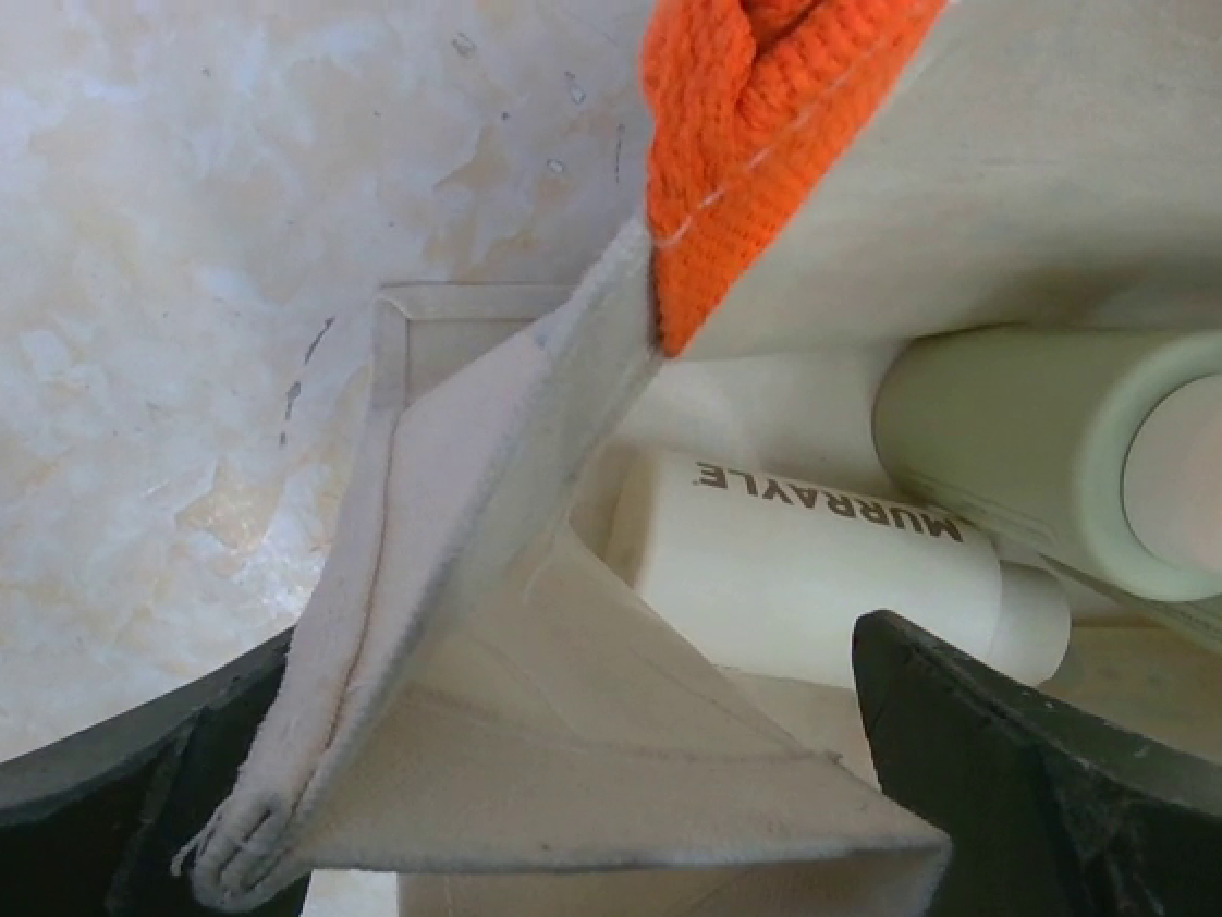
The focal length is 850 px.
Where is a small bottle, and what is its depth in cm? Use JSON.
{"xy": [756, 565], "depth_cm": 25.8}
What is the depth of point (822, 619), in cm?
26.3
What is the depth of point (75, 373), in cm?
29.0
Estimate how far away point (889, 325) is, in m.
0.290
